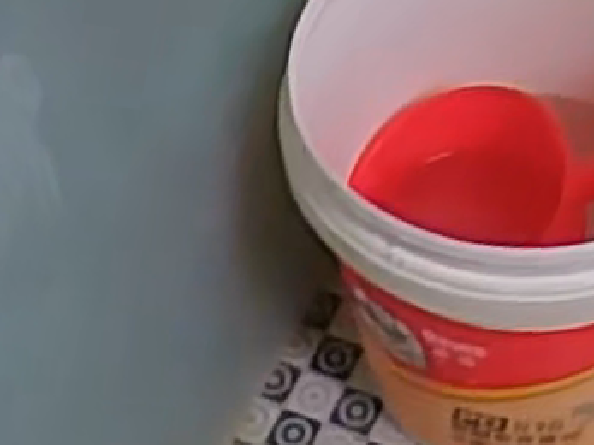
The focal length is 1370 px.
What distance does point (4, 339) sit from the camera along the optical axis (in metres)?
0.686

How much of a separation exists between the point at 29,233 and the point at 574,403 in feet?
1.255

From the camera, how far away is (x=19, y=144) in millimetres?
679

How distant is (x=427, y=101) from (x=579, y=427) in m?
0.257

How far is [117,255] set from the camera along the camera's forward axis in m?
0.774

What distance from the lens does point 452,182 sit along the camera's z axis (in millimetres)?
1017

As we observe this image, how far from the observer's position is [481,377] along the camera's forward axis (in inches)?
34.21

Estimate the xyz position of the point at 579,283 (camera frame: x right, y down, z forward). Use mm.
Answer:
(156, 33, 751)

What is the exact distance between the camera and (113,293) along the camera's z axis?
2.538 ft

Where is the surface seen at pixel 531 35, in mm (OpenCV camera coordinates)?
(166, -132, 972)

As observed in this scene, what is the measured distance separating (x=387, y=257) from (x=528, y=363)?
5.12 inches

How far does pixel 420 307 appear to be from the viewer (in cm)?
81.1

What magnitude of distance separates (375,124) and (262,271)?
136 millimetres

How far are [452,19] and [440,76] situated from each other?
4.6cm

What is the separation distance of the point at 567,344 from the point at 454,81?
252 mm

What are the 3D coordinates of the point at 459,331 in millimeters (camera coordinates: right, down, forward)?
(98, 65, 823)

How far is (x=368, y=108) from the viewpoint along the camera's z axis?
0.978 metres

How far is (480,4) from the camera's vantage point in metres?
0.958
